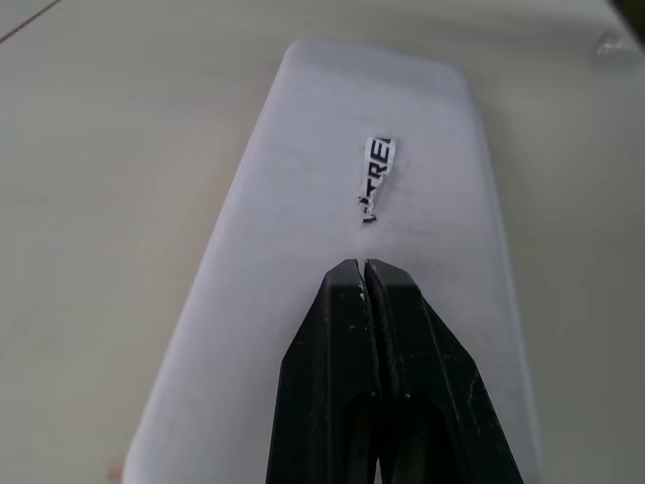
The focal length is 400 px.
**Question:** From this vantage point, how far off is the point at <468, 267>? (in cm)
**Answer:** 10.6

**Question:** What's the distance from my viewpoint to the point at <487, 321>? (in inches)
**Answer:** 3.8

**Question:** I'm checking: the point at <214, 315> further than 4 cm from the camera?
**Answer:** Yes

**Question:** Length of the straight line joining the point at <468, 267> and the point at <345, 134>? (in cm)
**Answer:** 5.5

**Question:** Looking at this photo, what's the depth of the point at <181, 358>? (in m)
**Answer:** 0.083

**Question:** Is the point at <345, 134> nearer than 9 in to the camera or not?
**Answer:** Yes

